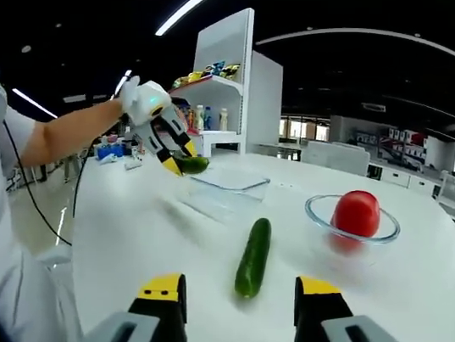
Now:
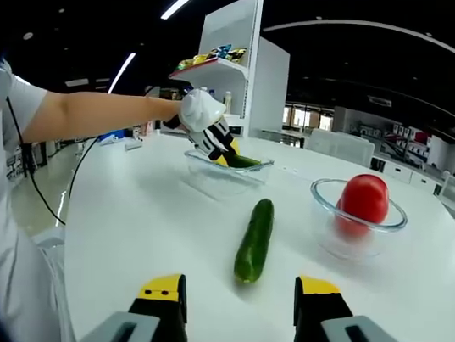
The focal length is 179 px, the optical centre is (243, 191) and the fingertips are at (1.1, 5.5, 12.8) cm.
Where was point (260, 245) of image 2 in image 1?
[259, 262]
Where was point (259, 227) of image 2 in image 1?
[257, 246]
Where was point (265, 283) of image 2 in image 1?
[264, 296]
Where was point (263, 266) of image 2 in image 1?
[261, 281]
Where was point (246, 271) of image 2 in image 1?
[246, 287]
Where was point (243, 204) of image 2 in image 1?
[242, 224]
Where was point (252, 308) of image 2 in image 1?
[252, 321]
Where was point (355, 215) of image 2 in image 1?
[347, 230]
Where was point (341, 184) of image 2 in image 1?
[334, 199]
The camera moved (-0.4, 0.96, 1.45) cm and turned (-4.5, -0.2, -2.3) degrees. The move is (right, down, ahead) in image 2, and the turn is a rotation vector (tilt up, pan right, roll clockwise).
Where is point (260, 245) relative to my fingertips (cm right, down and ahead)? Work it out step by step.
In image 1: (259, 262)
Lens distortion: small
With the camera's turn undone = (259, 262) rotated by (4.5, 0.2, 2.3) degrees = (257, 247)
Disparity in x = 257 - 260 = -3 px, too small to triangulate
Depth by eye: about 18.5 cm
Right of the camera: about 1.9 cm
Down from the camera: about 5.8 cm
Offset = (right, down, depth) - fingertips = (1.9, 5.8, 18.5) - (1.1, 5.5, 12.8) = (0.8, 0.3, 5.7) cm
Would closing now pinch that exact spot? no
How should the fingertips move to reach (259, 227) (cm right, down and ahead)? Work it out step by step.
In image 1: (257, 246)
Lens distortion: small
With the camera's turn undone = (257, 246) rotated by (4.5, 0.2, 2.3) degrees = (255, 231)
Disparity in x = 255 - 259 = -4 px, too small to triangulate
Depth by eye: about 21.1 cm
Right of the camera: about 2.0 cm
Down from the camera: about 4.4 cm
Offset = (right, down, depth) - fingertips = (2.0, 4.4, 21.1) - (1.1, 5.5, 12.8) = (0.9, -1.1, 8.3) cm
Would closing now pinch that exact spot? no
